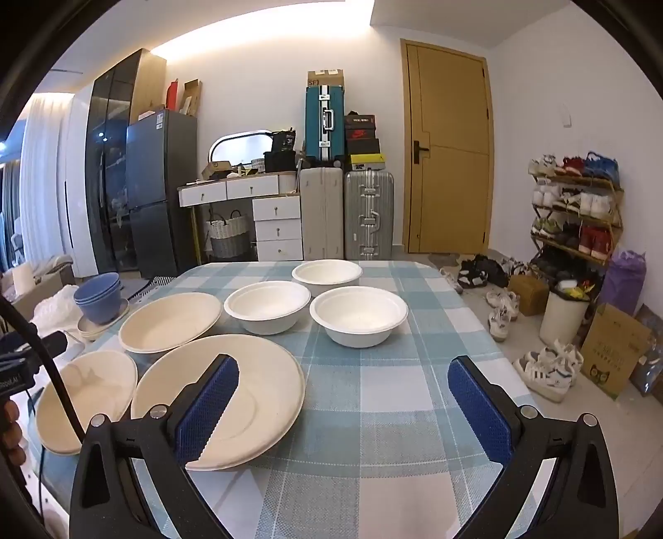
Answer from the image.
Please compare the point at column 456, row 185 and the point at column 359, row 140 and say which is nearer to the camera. the point at column 359, row 140
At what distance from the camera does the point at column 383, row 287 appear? about 0.51 m
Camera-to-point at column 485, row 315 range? about 1.24 m
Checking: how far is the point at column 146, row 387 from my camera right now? about 0.19 m
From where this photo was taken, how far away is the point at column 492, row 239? about 2.23 m
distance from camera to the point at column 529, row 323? about 1.13 m
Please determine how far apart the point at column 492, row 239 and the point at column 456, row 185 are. about 0.67 m
